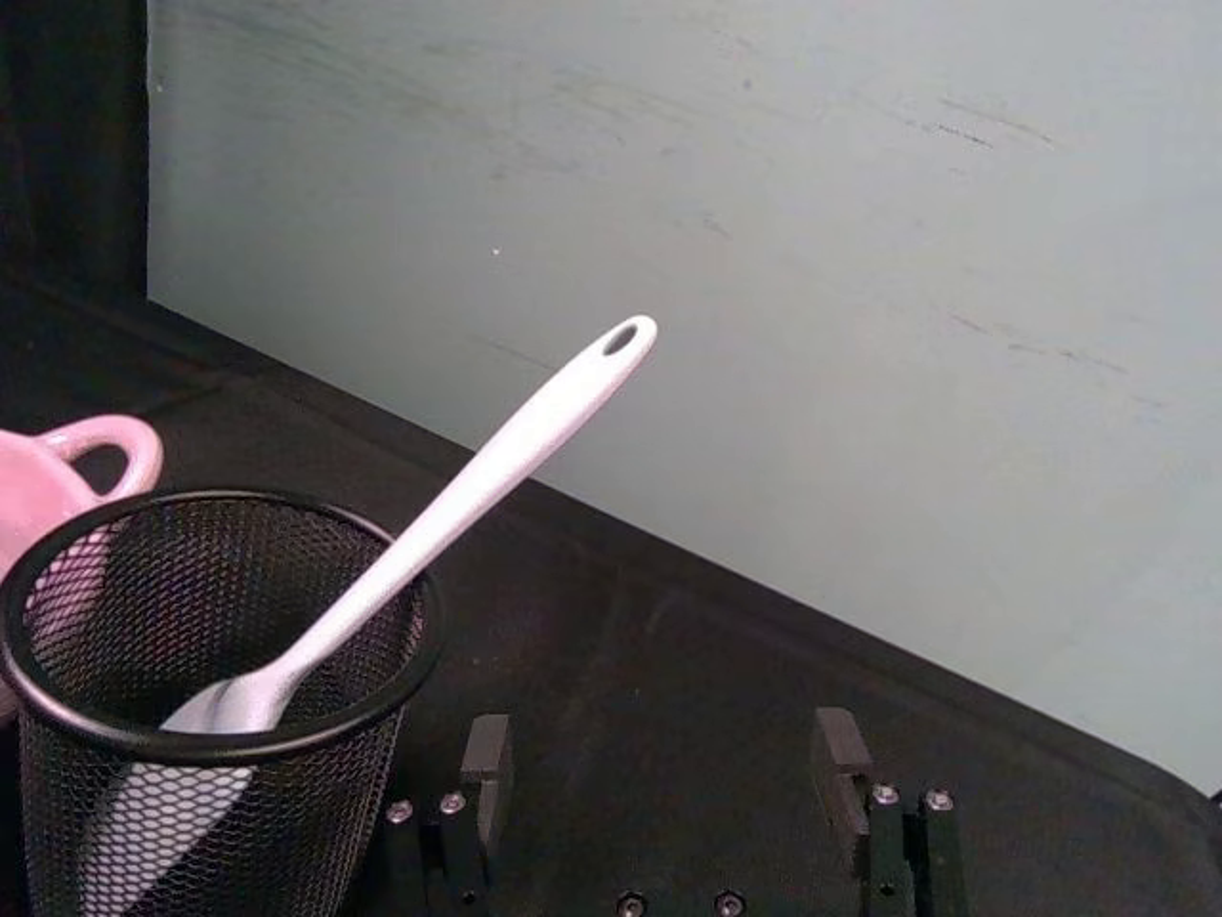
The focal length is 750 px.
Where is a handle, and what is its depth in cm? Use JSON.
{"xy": [587, 381], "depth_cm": 19.0}
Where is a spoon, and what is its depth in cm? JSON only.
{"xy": [134, 854], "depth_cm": 15.3}
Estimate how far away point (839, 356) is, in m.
0.673
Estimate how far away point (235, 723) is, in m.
0.189
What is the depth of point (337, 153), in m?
0.747
